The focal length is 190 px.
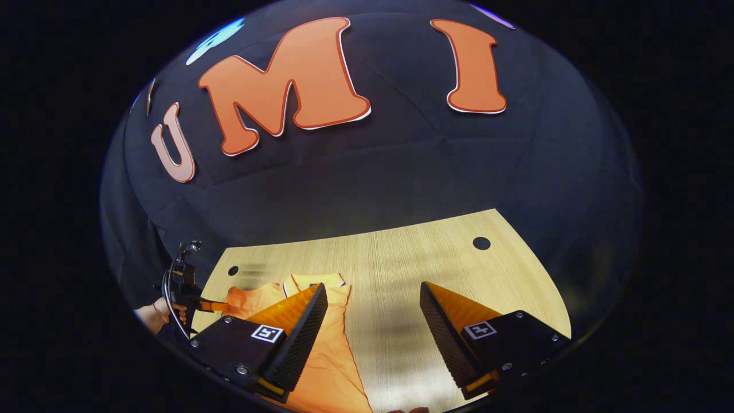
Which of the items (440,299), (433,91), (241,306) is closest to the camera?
(440,299)

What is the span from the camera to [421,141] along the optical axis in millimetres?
367

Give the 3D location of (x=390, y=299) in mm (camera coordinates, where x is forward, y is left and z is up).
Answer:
(377, -51, -228)

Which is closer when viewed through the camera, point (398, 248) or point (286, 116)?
point (286, 116)

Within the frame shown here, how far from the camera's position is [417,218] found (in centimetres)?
55.6

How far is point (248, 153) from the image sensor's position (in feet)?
1.166

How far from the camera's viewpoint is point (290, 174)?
0.412 m

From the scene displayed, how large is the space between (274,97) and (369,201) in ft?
1.224

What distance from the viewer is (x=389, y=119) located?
328 mm

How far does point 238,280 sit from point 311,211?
0.383m

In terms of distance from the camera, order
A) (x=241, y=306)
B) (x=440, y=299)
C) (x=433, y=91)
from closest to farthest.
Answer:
(x=440, y=299) < (x=433, y=91) < (x=241, y=306)

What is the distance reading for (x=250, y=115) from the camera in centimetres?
28.3

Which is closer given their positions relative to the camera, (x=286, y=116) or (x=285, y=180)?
(x=286, y=116)

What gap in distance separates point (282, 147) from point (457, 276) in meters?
0.535

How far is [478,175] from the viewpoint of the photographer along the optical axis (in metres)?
0.435

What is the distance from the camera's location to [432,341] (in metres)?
0.260

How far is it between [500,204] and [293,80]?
71.6 centimetres

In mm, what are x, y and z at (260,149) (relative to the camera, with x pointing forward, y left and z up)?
(353, 251, 163)

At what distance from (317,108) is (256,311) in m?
0.576

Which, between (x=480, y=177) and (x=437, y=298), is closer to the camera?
(x=437, y=298)

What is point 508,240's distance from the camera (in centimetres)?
43.3

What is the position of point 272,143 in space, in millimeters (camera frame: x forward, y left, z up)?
(346, 213, 173)

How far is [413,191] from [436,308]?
0.405m
